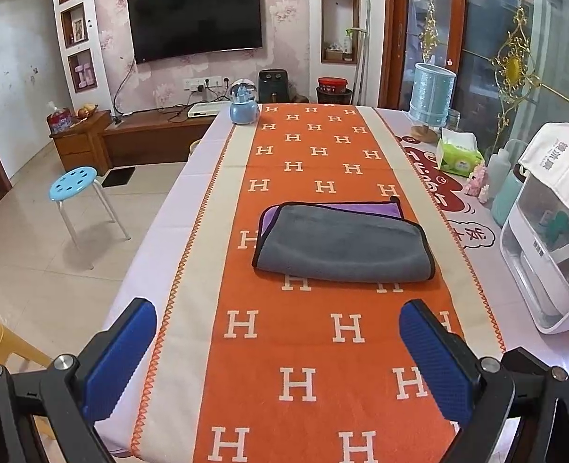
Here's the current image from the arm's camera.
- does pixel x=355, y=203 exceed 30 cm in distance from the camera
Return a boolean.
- True
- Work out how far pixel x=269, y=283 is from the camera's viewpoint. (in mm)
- The camera is 449 mm from pixel x=269, y=283.
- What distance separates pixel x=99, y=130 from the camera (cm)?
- 201.0 cm from the camera.
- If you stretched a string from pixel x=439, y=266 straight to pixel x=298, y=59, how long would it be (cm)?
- Roughly 211.8 cm.
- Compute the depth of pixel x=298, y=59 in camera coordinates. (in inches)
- Around 79.7 in.
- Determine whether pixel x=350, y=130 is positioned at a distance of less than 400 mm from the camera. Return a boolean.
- False
